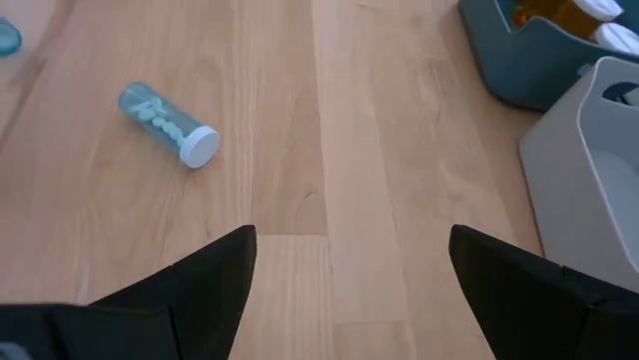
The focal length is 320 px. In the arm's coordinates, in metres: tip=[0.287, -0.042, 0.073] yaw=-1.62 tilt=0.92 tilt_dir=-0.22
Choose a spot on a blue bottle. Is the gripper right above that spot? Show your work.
Blue bottle: at (190, 138)
Going straight down, the gripper lands at: (307, 292)
Offset right in the image ≈ -0.075 m
Offset up in the image ≈ 0.075 m
Image right, in the arm's axes = (cos(yaw), sin(yaw)) = (cos(-1.62), sin(-1.62)) = (-0.049, -0.999)
Image up, in the arm's axes = (-sin(yaw), cos(yaw)) = (0.999, -0.049)
Move = offset right · image right + offset up · image up = -0.075 · (-0.049, -0.999) + 0.075 · (0.999, -0.049) = (0.079, 0.071) m
New position = tip + move = (0.287, -0.042) + (0.079, 0.071) = (0.366, 0.029) m
Length of the move = √(0.079² + 0.071²) = 0.106 m
Lined up (within 0.02 m)? 0.106 ≥ 0.02, so no
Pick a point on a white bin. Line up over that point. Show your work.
White bin: at (580, 145)
Going straight down, the gripper lands at: (307, 292)
Offset right in the image ≈ 0.172 m
Offset up in the image ≈ 0.090 m
Image right, in the arm's axes = (cos(yaw), sin(yaw)) = (cos(-1.62), sin(-1.62)) = (-0.049, -0.999)
Image up, in the arm's axes = (-sin(yaw), cos(yaw)) = (0.999, -0.049)
Move = offset right · image right + offset up · image up = 0.172 · (-0.049, -0.999) + 0.090 · (0.999, -0.049) = (0.081, -0.176) m
New position = tip + move = (0.287, -0.042) + (0.081, -0.176) = (0.368, -0.218) m
Length of the move = √(0.081² + (-0.176)²) = 0.194 m
Lined up to begin with (within 0.02 m)? 0.194 ≥ 0.02, so no
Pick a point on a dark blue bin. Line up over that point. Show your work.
Dark blue bin: at (533, 59)
Going straight down, the gripper lands at: (307, 292)
Offset right in the image ≈ 0.170 m
Offset up in the image ≈ 0.175 m
Image right, in the arm's axes = (cos(yaw), sin(yaw)) = (cos(-1.62), sin(-1.62)) = (-0.049, -0.999)
Image up, in the arm's axes = (-sin(yaw), cos(yaw)) = (0.999, -0.049)
Move = offset right · image right + offset up · image up = 0.170 · (-0.049, -0.999) + 0.175 · (0.999, -0.049) = (0.166, -0.178) m
New position = tip + move = (0.287, -0.042) + (0.166, -0.178) = (0.453, -0.220) m
Length of the move = √(0.166² + (-0.178)²) = 0.243 m
Lined up to begin with (within 0.02 m)? 0.243 ≥ 0.02, so no
